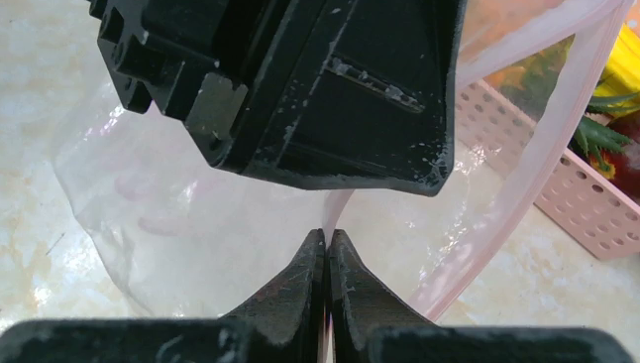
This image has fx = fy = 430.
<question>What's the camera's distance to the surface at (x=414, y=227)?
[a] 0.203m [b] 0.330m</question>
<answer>[b]</answer>
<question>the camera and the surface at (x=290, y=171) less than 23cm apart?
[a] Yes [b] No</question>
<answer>[a]</answer>
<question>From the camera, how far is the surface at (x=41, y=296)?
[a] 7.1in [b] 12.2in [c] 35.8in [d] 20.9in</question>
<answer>[b]</answer>
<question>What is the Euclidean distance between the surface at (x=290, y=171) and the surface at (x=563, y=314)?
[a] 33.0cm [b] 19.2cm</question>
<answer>[a]</answer>
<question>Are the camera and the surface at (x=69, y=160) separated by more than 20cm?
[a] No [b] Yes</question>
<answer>[b]</answer>
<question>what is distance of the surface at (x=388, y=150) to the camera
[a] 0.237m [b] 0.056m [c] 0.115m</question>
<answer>[c]</answer>
